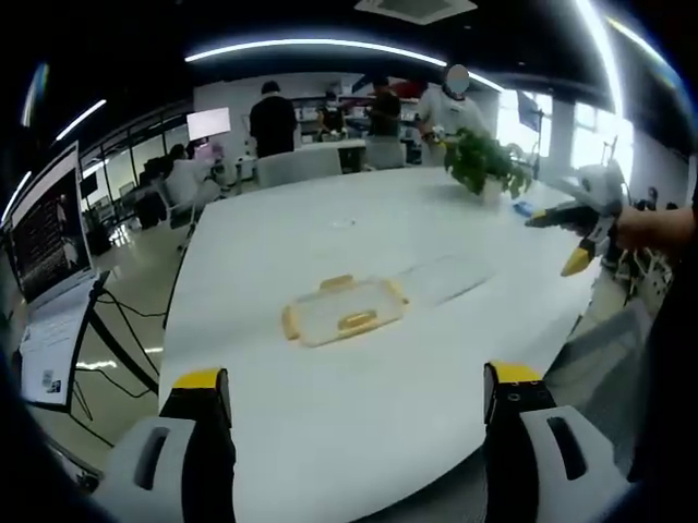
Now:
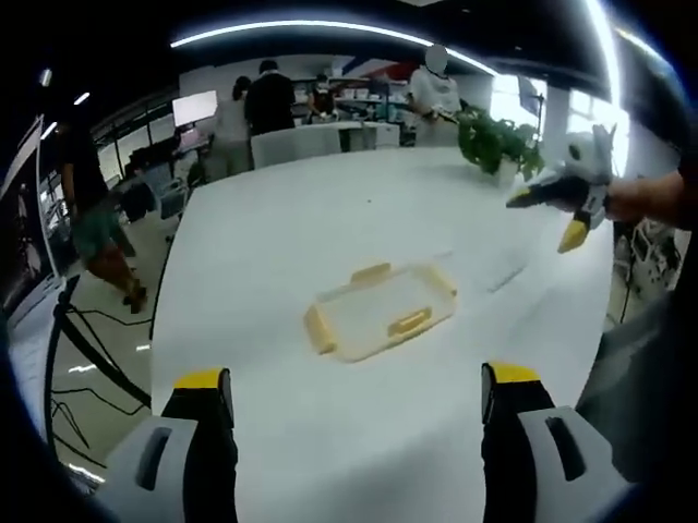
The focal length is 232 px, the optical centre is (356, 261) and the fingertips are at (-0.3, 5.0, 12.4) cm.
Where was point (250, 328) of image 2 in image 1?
[240, 320]
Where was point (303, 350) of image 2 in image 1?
[276, 336]
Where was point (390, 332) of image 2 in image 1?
[340, 327]
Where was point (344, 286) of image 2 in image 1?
[315, 291]
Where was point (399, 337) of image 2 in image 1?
[348, 331]
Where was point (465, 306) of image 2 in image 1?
[414, 312]
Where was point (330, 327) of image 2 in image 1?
[297, 321]
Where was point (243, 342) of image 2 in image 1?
[234, 329]
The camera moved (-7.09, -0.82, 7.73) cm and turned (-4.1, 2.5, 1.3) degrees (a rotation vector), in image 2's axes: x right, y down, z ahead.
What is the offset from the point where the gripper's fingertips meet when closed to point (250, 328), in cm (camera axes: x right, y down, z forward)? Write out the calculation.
Match in image 1: (240, 320)
Lens distortion: too large to triangulate
Depth ≈ 26.8 cm
Right of the camera ≈ -13.7 cm
Down from the camera ≈ 8.7 cm
From the fingertips = (right, down, depth) − fingertips = (-13.7, 8.7, 26.8) − (-0.3, 5.0, 12.4) = (-13.4, 3.7, 14.4) cm
Would closing now pinch that exact spot? no
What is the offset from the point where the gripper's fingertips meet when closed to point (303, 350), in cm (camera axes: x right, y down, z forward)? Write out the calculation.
Match in image 1: (276, 336)
Lens distortion: too large to triangulate
Depth ≈ 24.7 cm
Right of the camera ≈ -6.0 cm
Down from the camera ≈ 10.2 cm
From the fingertips = (right, down, depth) − fingertips = (-6.0, 10.2, 24.7) − (-0.3, 5.0, 12.4) = (-5.7, 5.2, 12.3) cm
Would closing now pinch that exact spot? no
